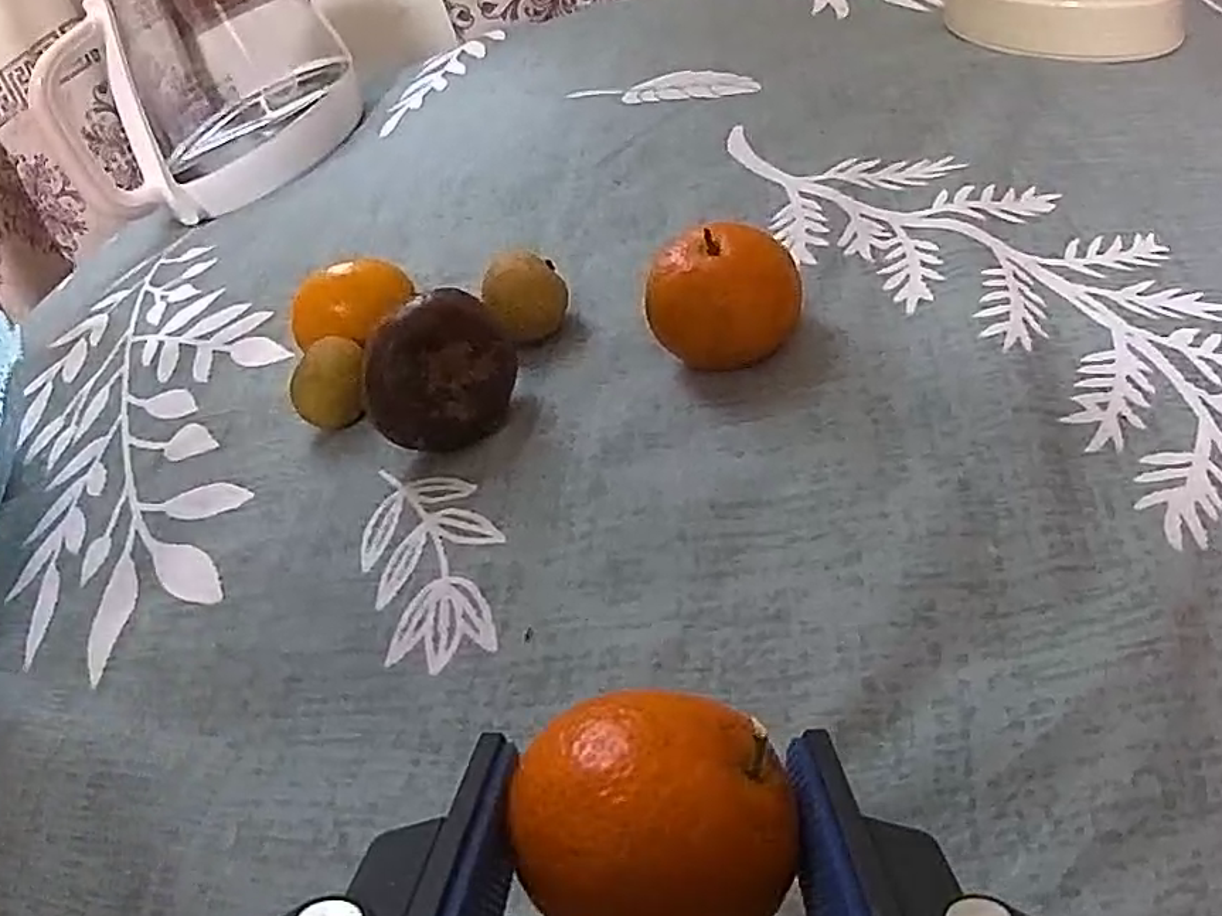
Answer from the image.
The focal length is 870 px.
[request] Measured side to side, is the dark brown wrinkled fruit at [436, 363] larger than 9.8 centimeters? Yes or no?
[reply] no
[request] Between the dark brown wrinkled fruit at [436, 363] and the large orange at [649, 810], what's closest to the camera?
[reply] the large orange
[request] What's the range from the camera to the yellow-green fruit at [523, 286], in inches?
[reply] about 9.7 inches
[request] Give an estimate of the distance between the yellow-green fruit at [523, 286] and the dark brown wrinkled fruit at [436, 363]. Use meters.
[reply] about 0.043 meters
